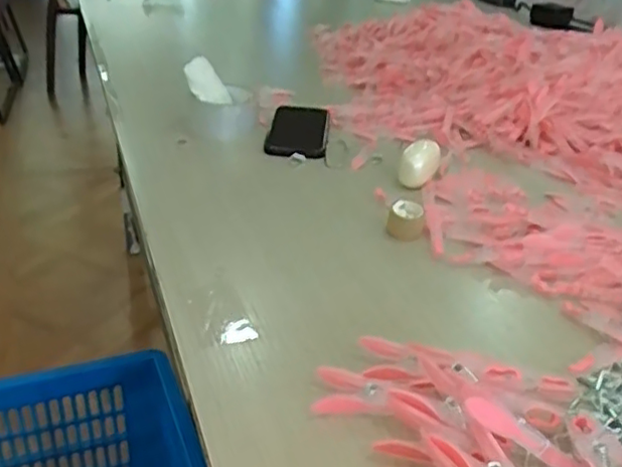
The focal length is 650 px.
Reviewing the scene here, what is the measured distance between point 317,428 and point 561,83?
2.222 ft

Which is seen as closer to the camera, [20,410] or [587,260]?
[587,260]

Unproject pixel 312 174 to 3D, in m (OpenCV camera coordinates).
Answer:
(0.002, -0.067, 0.743)

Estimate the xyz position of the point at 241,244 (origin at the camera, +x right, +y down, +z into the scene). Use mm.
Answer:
(-75, 11, 703)

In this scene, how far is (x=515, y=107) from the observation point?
864 mm

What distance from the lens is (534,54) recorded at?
1005 mm

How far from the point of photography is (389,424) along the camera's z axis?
402 millimetres

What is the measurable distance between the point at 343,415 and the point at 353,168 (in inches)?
15.54

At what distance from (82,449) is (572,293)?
2.295ft

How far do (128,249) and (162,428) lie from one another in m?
0.648

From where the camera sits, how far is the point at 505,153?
0.821 m

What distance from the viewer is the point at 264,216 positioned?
0.724 m

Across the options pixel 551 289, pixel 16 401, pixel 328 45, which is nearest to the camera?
pixel 551 289

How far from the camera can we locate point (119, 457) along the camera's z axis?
0.944 meters

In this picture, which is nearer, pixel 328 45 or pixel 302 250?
pixel 302 250

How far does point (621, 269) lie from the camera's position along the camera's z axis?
55.0cm

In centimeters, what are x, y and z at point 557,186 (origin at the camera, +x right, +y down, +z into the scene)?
(28.2, -5.4, 74.7)

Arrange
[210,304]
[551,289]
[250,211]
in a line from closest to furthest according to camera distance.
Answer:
1. [210,304]
2. [551,289]
3. [250,211]

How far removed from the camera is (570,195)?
28.48 inches

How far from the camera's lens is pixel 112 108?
779 mm

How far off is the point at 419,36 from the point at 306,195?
546mm

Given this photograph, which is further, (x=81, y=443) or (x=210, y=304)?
(x=81, y=443)

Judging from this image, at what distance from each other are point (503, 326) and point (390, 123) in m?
0.404
